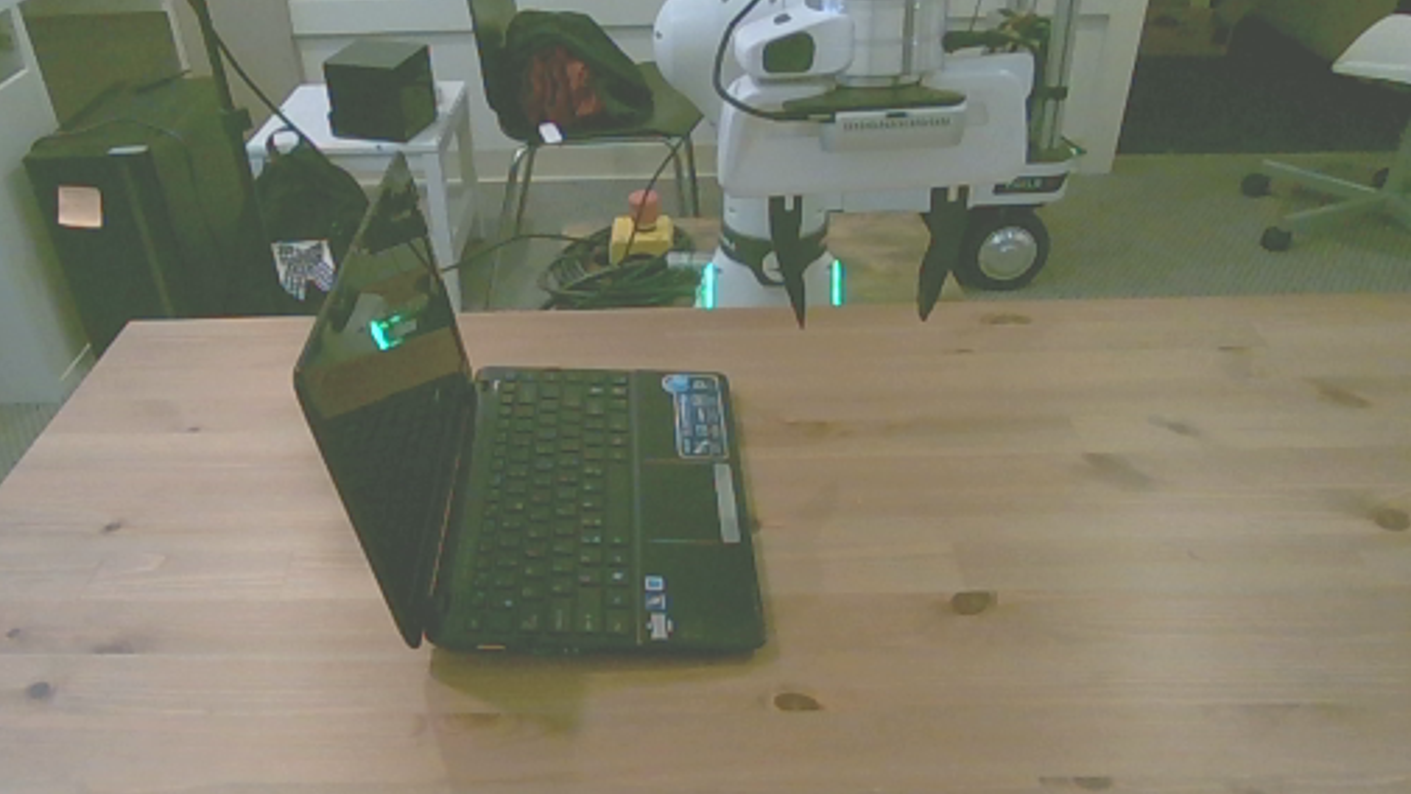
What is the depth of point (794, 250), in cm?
72.9
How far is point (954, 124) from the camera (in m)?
0.683
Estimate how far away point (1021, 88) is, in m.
0.673
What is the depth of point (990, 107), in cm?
68.1
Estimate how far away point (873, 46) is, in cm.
63.7
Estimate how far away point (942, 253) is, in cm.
73.0
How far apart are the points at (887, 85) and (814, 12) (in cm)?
6.2
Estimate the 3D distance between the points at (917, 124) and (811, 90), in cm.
7.6
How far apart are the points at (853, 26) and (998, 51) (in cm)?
10.8
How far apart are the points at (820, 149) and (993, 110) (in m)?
0.109
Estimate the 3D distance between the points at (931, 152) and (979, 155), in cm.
3.1
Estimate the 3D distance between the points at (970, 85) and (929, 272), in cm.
12.7
